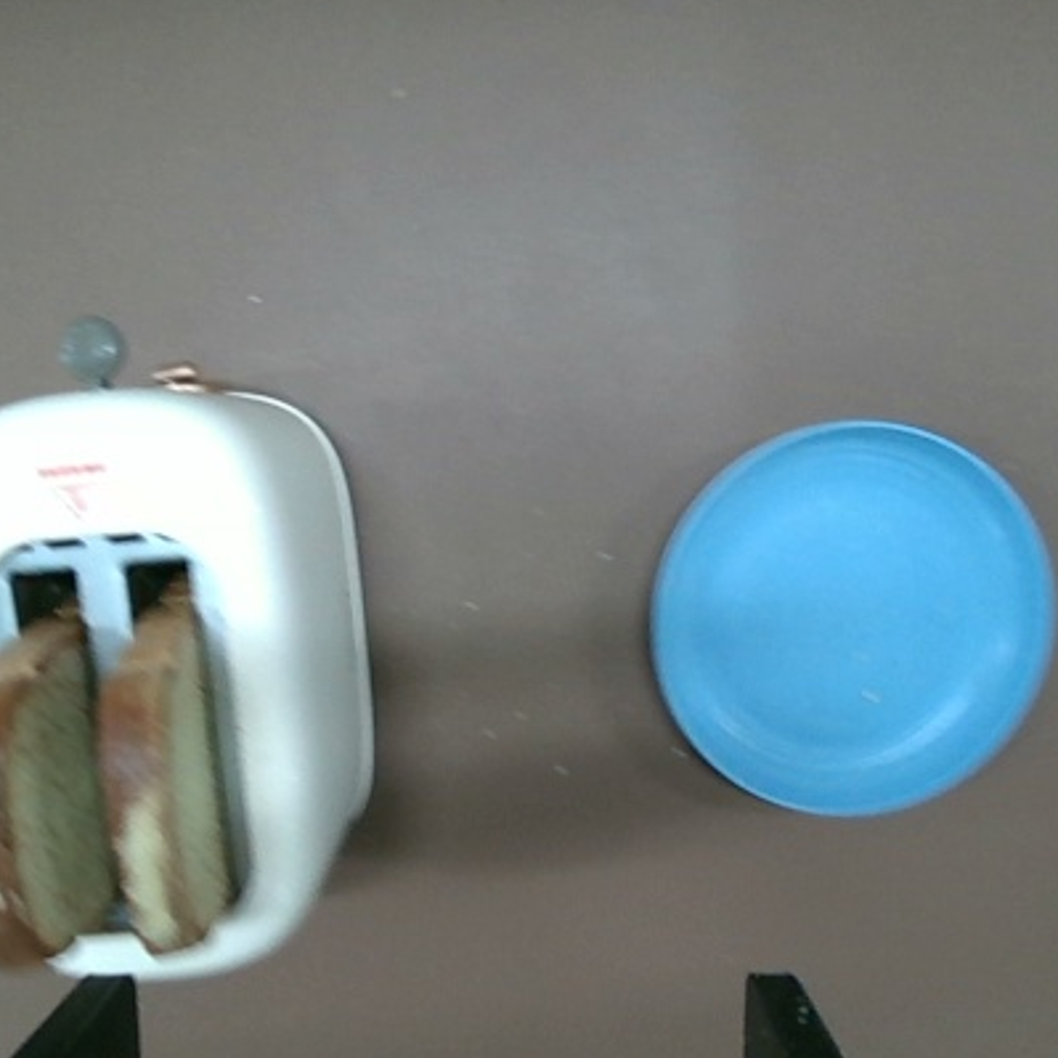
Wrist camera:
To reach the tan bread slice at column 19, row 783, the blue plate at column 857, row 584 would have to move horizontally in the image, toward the left.
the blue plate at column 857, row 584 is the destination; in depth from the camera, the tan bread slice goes farther
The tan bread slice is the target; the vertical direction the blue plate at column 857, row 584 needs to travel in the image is down.
